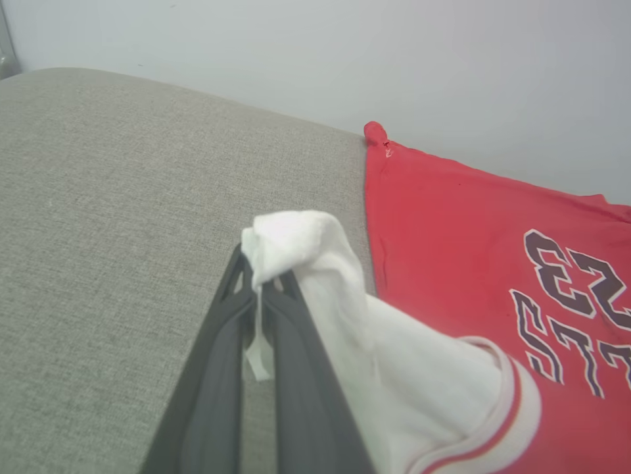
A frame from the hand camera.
the spot at pixel [53, 75] depth estimate (millimeters):
323
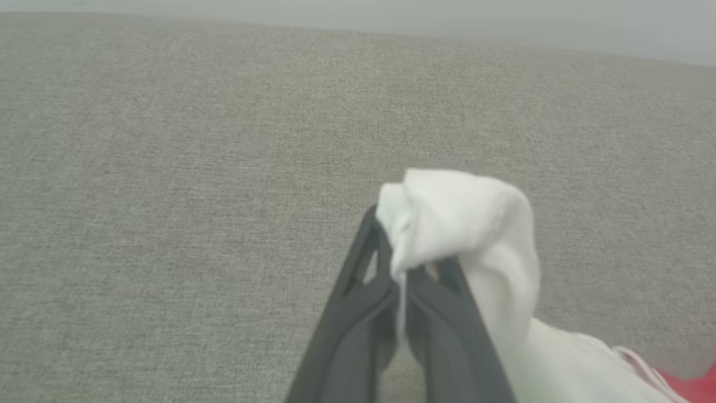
the spot at pixel [194, 67] depth estimate (millimeters):
351
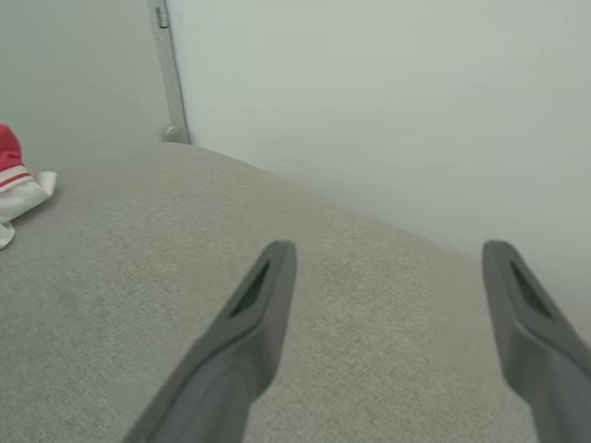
the spot at pixel [560, 399] depth estimate (millimeters):
65
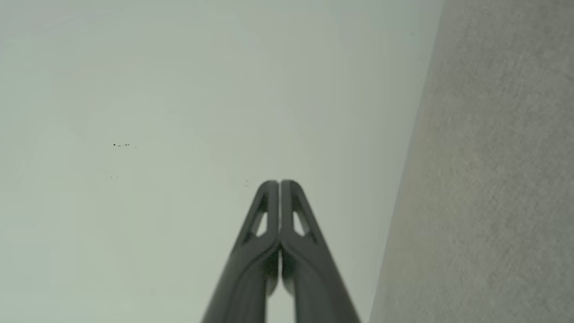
the spot at pixel [484, 257] depth estimate (millimeters):
228
